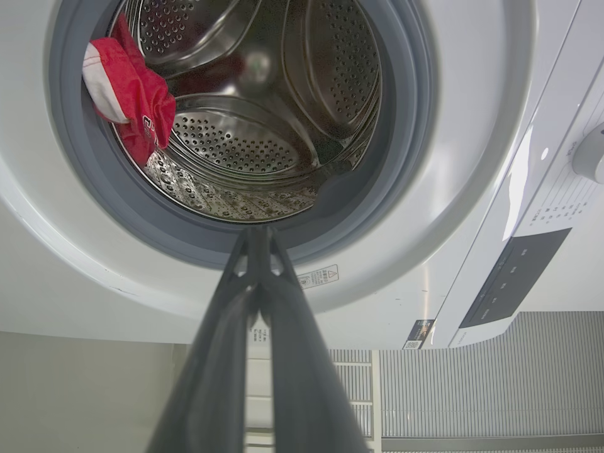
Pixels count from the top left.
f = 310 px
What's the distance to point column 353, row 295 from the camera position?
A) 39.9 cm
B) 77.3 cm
A)
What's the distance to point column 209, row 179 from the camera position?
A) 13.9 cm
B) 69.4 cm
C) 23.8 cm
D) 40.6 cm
B)
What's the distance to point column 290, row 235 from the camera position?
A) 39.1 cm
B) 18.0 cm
A)
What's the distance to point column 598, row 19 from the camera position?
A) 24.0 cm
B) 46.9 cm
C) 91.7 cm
A)
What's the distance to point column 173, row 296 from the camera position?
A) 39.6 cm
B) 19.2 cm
A)
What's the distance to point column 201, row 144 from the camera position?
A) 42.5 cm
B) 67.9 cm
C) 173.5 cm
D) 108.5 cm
B)
